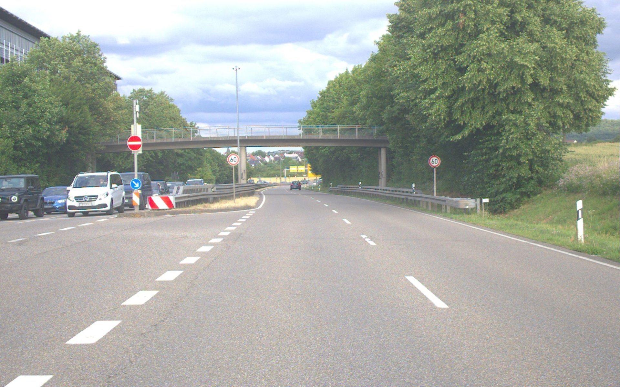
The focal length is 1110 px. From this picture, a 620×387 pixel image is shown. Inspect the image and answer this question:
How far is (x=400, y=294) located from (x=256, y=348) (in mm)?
4948

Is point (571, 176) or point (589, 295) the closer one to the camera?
point (589, 295)

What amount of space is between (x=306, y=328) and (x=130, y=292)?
4.32m

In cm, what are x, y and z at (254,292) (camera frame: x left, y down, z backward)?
(70, 134, -1447)

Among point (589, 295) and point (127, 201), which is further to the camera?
point (127, 201)

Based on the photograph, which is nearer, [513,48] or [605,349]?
[605,349]

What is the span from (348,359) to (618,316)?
4350mm

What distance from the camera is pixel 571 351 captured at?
9799mm

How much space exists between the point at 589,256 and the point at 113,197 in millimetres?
29386

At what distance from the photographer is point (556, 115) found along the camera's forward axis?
153ft

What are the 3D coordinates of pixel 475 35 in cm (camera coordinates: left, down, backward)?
(-711, -651, -4703)

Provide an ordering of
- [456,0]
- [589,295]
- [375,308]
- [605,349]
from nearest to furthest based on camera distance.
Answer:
1. [605,349]
2. [375,308]
3. [589,295]
4. [456,0]

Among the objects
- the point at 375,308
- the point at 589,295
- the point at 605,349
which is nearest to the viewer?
the point at 605,349

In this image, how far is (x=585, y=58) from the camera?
46.0 metres

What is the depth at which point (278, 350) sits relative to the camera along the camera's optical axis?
32.1 feet

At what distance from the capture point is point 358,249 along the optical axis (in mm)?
22800

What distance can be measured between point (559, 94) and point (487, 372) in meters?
40.0

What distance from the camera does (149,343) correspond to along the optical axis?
10109 mm

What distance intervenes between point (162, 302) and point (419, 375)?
5.48 m

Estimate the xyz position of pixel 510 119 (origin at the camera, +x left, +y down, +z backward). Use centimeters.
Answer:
(-862, -296, -4715)

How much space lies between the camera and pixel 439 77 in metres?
47.4

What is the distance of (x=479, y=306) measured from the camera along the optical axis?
13178mm

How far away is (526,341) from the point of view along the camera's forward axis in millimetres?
10455
